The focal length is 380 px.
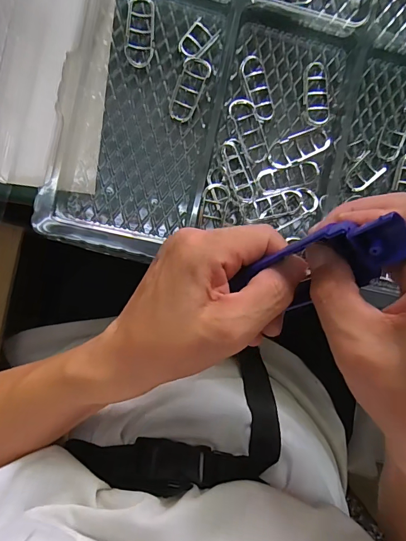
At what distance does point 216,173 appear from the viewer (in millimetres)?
316

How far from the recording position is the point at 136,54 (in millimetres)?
305

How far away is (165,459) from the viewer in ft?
0.919

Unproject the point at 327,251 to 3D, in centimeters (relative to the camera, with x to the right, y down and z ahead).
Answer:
(6.9, -1.1, 20.9)

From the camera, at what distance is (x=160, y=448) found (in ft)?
0.939

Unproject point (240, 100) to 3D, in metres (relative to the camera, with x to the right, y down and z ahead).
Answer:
(0.031, -0.141, 0.314)

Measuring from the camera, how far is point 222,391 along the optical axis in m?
0.329

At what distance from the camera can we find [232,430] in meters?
0.306

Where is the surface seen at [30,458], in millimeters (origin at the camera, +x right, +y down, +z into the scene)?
(-127, 138, 279)

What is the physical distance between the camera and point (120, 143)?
30.8 centimetres

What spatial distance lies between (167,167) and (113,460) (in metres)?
0.233

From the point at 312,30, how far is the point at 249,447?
13.75 inches

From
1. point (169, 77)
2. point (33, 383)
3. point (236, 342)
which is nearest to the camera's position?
point (236, 342)

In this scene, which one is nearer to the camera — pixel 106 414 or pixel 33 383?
pixel 33 383

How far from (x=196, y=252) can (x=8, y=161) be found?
0.192 metres

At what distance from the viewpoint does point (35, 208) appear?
27.4cm

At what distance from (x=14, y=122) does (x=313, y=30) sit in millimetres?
259

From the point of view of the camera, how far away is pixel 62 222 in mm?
281

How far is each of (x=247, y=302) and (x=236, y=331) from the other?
0.017 meters

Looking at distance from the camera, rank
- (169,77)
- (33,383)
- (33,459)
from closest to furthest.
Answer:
(33,383) < (33,459) < (169,77)

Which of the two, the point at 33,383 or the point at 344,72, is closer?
the point at 33,383

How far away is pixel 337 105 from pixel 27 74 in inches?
10.00

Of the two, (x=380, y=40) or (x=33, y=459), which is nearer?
(x=33, y=459)
